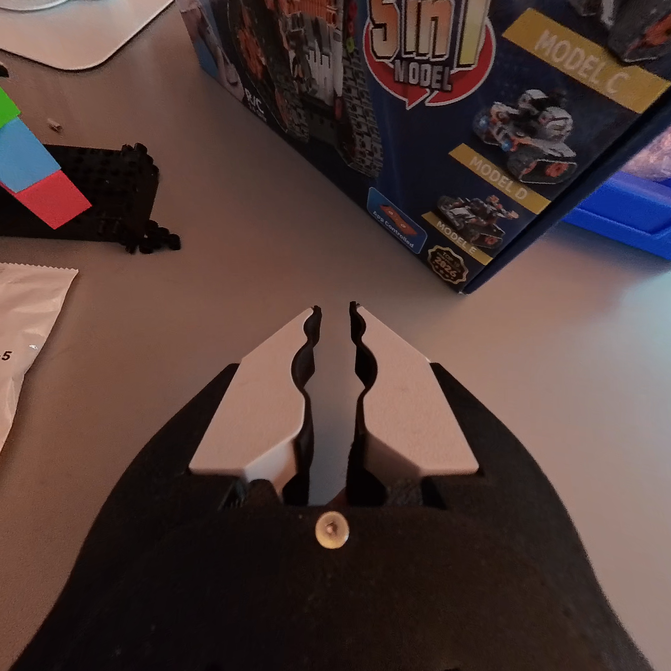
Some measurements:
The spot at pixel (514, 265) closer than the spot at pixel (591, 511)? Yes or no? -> no
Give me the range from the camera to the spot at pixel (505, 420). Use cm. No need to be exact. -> Roughly 17 cm from the viewpoint.
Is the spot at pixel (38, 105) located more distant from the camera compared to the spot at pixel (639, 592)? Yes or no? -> yes
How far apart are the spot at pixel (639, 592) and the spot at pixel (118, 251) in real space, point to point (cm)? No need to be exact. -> Roughly 36 cm.
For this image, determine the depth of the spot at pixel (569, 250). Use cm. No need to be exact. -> Around 22 cm.
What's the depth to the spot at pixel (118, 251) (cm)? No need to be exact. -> 19 cm or so.
